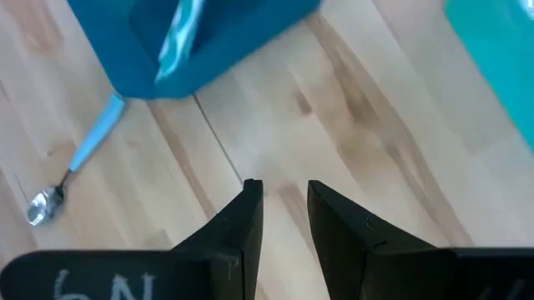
fingertip-to-spoon distance	27.7 cm
